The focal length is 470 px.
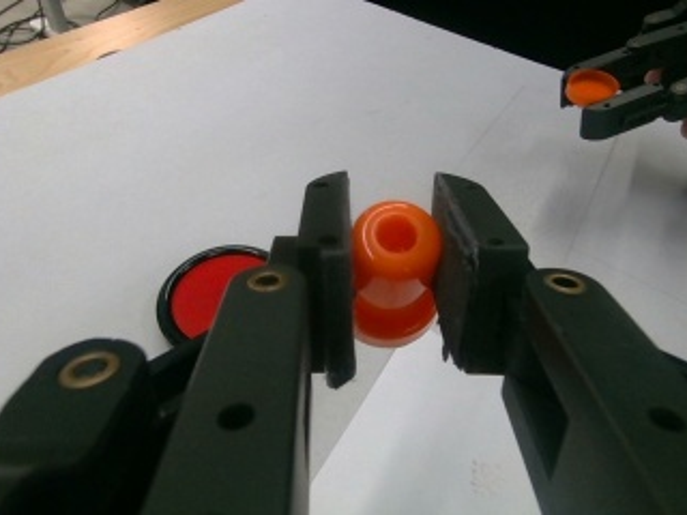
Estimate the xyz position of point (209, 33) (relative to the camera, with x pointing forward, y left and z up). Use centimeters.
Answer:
(43.1, 12.3, 20.7)

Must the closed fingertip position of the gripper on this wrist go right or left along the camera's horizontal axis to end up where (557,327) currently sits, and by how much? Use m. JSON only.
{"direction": "right", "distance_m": 0.022}

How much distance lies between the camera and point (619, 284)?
0.272 metres

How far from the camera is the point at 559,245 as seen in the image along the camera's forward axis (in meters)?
0.289

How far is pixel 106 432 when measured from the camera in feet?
0.168

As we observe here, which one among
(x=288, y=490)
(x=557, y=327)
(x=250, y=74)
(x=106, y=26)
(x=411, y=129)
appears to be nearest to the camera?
(x=288, y=490)

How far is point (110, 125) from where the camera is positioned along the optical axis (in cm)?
32.6

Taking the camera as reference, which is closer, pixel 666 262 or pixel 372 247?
pixel 372 247

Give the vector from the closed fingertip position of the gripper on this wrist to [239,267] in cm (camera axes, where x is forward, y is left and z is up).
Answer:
(13.1, 6.1, -1.0)

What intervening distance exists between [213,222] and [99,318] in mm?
81

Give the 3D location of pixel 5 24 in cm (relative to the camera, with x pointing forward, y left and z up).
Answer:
(171.6, 122.3, 84.4)

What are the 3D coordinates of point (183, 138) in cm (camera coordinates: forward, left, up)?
(32.4, 11.0, 8.2)

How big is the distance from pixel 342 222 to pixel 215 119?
0.289 metres

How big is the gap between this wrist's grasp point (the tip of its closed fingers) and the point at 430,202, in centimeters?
20.5

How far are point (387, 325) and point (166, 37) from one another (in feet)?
1.349

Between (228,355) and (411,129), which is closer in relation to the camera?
(228,355)

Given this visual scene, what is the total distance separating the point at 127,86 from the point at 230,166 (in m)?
0.125

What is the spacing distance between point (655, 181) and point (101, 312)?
1.260 feet

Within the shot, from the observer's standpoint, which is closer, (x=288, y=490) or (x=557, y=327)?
(x=288, y=490)

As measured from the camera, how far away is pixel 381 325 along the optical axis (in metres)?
0.105

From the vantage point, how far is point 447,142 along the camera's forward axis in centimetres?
35.2

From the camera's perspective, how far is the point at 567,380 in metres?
0.060

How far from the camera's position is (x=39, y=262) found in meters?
0.243

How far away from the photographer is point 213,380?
0.184 feet

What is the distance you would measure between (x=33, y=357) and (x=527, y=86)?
429mm

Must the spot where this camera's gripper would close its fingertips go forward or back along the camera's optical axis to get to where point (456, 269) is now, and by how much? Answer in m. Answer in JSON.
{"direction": "back", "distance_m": 0.018}

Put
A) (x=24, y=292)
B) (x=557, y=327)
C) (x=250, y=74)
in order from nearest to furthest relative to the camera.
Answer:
(x=557, y=327) < (x=24, y=292) < (x=250, y=74)
